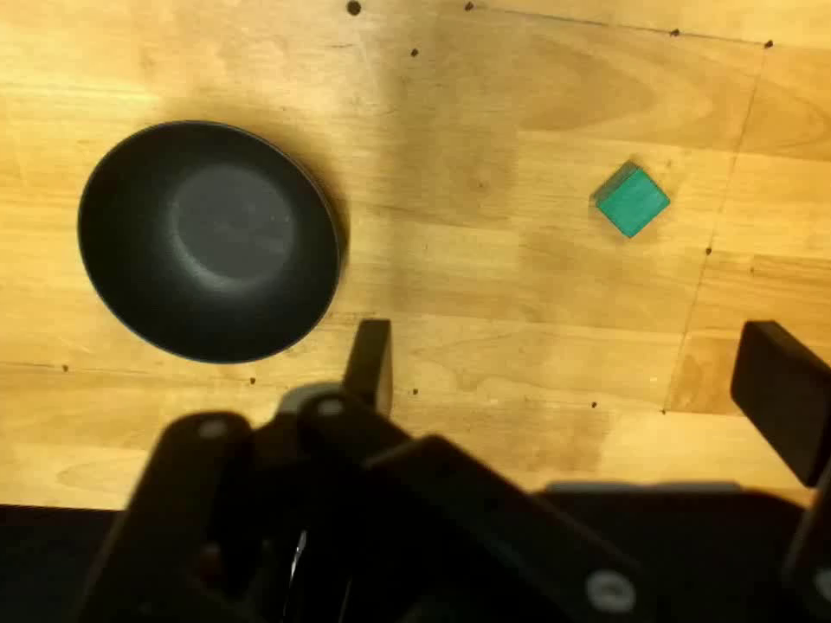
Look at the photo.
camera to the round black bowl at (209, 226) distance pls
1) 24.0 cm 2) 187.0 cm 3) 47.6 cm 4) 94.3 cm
3
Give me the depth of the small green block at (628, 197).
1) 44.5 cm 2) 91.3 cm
1
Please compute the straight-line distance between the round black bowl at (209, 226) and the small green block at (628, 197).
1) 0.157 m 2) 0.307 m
2
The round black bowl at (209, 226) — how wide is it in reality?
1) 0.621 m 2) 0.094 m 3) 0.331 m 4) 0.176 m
4
